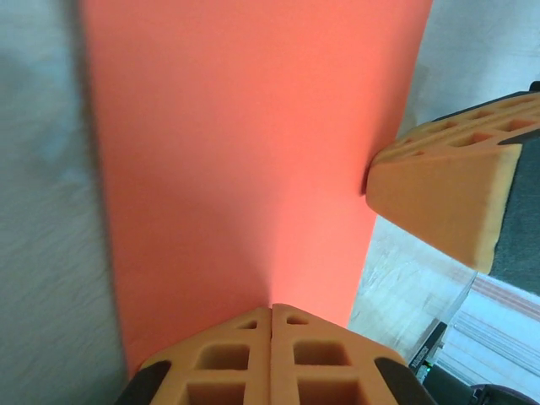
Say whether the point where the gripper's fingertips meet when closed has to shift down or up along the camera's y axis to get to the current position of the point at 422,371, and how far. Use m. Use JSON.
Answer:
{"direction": "down", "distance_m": 0.178}

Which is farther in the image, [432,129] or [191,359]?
[432,129]

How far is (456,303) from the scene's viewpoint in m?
0.54

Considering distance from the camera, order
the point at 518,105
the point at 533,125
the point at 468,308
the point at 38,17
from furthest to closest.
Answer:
the point at 468,308
the point at 518,105
the point at 533,125
the point at 38,17

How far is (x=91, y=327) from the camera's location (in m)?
0.05

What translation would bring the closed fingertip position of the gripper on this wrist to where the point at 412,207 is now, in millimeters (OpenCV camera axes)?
(42, -32, 3)

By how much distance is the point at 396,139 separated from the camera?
0.11 m

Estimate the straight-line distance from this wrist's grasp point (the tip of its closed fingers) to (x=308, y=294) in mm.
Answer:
21

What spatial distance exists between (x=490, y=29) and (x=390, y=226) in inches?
3.77

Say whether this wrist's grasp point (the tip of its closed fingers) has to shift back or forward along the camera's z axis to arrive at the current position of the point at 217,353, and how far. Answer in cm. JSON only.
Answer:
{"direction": "back", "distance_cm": 2.2}

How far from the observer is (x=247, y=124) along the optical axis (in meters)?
0.06

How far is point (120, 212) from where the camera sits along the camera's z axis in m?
0.05

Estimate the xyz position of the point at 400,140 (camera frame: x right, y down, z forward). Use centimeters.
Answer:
(4.5, -2.0, 11.0)

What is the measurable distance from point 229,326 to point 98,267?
0.124 ft

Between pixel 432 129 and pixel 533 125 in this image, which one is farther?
pixel 432 129

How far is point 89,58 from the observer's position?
3.9cm

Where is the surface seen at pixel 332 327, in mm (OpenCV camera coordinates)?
(15, 29, 76)

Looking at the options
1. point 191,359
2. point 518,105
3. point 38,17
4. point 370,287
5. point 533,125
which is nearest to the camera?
point 38,17

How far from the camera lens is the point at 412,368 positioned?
1.315ft

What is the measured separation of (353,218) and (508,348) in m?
0.72

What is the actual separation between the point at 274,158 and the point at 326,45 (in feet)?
0.09

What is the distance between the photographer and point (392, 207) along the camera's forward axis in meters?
0.10

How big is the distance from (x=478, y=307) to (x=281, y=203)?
2.400ft

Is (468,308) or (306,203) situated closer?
(306,203)

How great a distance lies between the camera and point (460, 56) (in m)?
0.13

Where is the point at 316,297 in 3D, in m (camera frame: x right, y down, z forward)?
(0.018, 0.034, 0.115)
